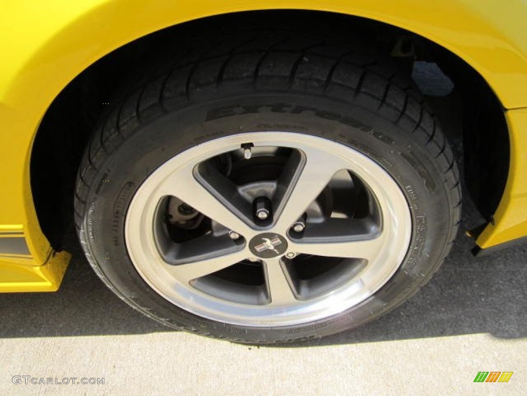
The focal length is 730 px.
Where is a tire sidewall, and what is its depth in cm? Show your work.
Location: (253, 119)
Endpoints: (87, 204), (448, 194)
Size in the image = √((448 - 87)² + (204 - 194)²) = 361 px
Real size ≈ 57.1 cm
Depth = focal length · real size / size in the image = 730 · 57.1 / 361 = 115.5 cm
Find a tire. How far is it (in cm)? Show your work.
Location: (296, 126)
Endpoints: (74, 204), (457, 176)
Size in the image = √((457 - 74)² + (204 - 176)²) = 384 px
Real size ≈ 62.5 cm
Depth = focal length · real size / size in the image = 730 · 62.5 / 384 = 118.8 cm
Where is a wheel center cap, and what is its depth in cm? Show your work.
Location: (267, 245)
Endpoints: (248, 246), (286, 245)
Size in the image = √((286 - 248)² + (246 - 245)²) = 38 px
Real size ≈ 6.6 cm
Depth = focal length · real size / size in the image = 730 · 6.6 / 38 = 126.8 cm
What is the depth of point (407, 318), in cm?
147.8
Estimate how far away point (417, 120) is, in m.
1.129
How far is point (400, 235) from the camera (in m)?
1.246
